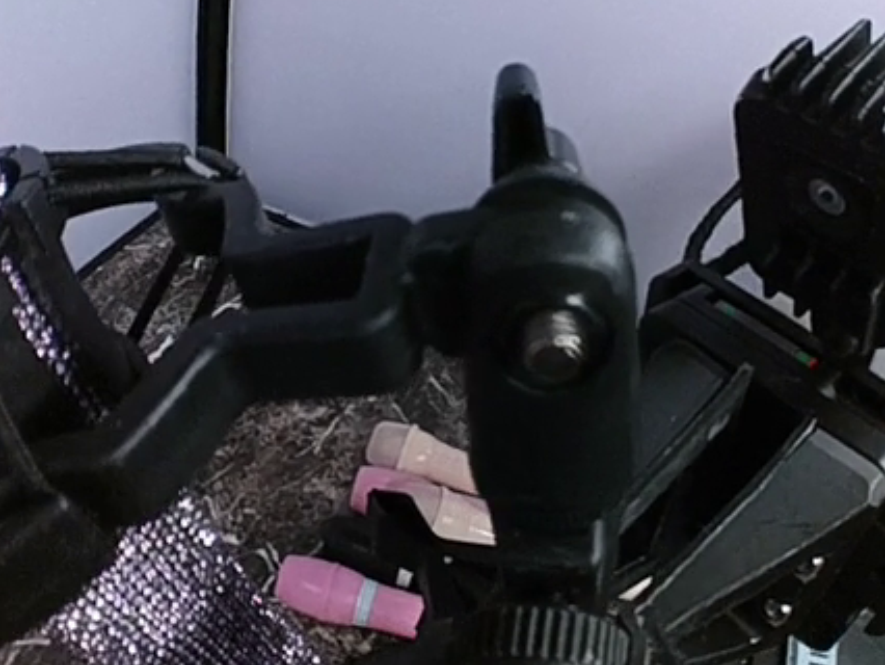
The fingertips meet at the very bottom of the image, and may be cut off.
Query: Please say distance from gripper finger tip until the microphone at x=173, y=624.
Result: 2.3 in
